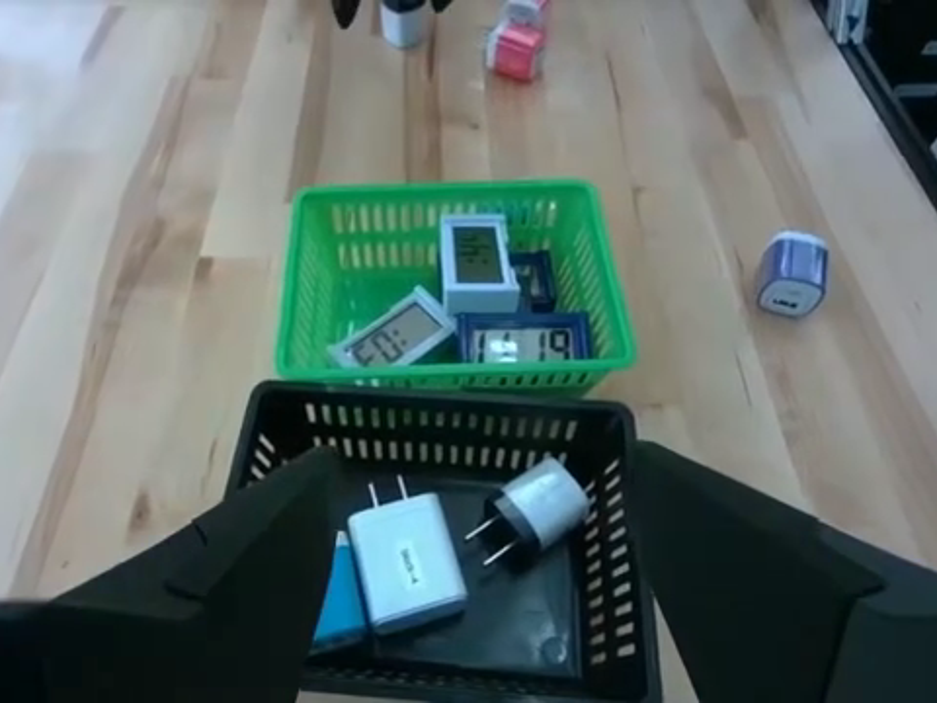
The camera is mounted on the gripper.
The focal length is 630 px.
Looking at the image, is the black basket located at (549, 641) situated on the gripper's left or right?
right
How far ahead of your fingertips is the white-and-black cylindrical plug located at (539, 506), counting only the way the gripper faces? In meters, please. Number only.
0.122
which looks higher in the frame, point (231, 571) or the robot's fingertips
The robot's fingertips.
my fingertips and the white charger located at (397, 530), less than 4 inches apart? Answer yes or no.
No.
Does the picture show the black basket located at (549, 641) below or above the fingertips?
Below.
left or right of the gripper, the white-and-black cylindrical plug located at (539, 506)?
right
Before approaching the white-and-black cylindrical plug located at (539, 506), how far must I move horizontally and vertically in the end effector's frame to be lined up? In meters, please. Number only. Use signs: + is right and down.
(0.033, 0.088)
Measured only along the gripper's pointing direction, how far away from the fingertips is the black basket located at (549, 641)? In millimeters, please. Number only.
103
